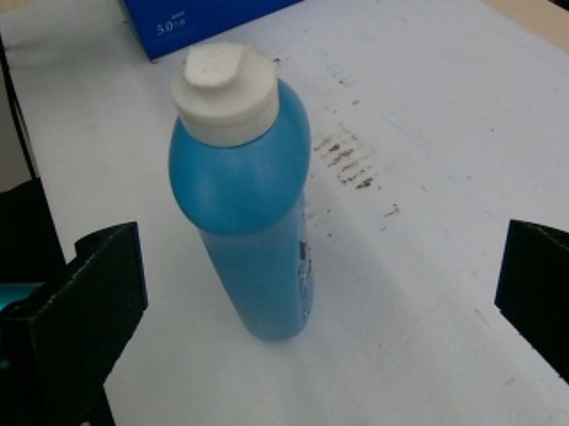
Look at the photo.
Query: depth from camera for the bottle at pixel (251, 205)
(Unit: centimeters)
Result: roughly 12.6 centimeters
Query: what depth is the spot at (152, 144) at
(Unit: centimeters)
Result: roughly 36.1 centimeters
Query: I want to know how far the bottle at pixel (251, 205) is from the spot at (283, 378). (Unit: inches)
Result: roughly 6.4 inches
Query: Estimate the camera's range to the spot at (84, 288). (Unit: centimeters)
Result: roughly 7.1 centimeters
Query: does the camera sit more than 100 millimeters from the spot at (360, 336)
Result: yes
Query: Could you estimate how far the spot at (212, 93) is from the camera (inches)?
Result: roughly 4.1 inches
